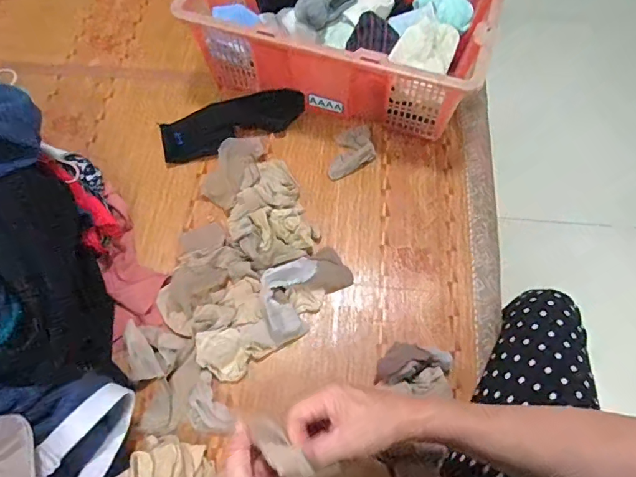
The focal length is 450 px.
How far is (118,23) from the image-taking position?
87.3 cm

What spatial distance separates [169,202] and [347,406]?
443 mm

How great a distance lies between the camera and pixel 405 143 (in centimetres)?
75.2

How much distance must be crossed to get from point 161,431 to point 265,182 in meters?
0.37

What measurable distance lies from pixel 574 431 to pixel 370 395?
17.4cm

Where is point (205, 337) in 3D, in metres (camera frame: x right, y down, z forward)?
(-0.142, 0.126, 0.579)

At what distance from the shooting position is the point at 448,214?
696 mm

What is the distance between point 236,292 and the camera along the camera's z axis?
2.020 ft

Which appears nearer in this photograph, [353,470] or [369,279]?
[353,470]

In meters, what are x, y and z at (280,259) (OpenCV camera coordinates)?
(-0.054, 0.031, 0.648)

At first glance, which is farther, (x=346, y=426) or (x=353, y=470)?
(x=353, y=470)

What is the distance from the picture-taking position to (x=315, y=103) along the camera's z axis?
759 millimetres

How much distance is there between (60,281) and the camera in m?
0.55

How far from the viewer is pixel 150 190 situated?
0.71 m

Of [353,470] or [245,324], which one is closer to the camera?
[353,470]

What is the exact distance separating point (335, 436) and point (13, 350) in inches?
13.28

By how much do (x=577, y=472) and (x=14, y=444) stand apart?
47.1 centimetres

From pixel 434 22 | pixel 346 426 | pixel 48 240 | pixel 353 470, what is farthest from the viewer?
pixel 434 22

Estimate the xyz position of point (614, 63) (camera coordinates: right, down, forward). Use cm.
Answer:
(84.3, -49.8, 127.5)

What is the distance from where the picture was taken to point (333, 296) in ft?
2.12

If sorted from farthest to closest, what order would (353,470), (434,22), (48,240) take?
(434,22) → (48,240) → (353,470)

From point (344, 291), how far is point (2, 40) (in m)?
0.81

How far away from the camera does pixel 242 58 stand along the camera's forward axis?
726mm
